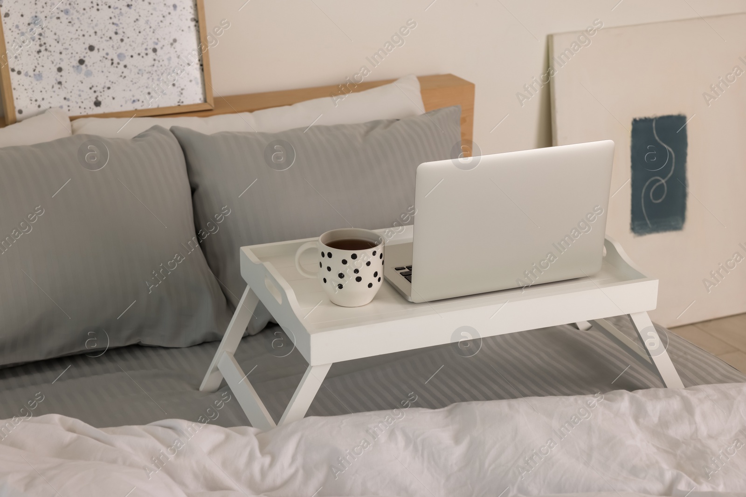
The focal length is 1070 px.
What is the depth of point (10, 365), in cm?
168.4
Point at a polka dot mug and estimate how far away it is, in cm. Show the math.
Position in the image: (347, 264)
Endpoints: (308, 241), (380, 285)
Apparent size = √((380 − 308)² + (285 − 241)²) = 84 px
Real size ≈ 11.5 cm
Depth = focal length × real size ÷ apparent size = 1070 × 11.5 ÷ 84 = 146.5 cm
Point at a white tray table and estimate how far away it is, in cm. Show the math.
Position in the image: (420, 320)
Endpoints: (226, 331), (655, 305)
Apparent size = √((655 − 226)² + (331 − 305)²) = 430 px
Real size ≈ 59.7 cm
Depth = focal length × real size ÷ apparent size = 1070 × 59.7 ÷ 430 = 148.6 cm
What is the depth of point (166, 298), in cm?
173.4
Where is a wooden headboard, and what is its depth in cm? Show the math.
Position in the image: (427, 86)
Endpoints: (153, 116), (472, 95)
Apparent size = √((472 − 153)² + (116 − 95)²) = 320 px
Real size ≈ 64.8 cm
Depth = focal length × real size ÷ apparent size = 1070 × 64.8 ÷ 320 = 216.7 cm
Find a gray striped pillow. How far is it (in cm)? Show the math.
Position in the image: (307, 180)
Endpoints: (196, 212), (459, 140)
Apparent size = √((459 − 196)² + (212 − 140)²) = 273 px
Real size ≈ 46.5 cm
Depth = focal length × real size ÷ apparent size = 1070 × 46.5 ÷ 273 = 182.3 cm
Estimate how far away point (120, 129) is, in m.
1.883
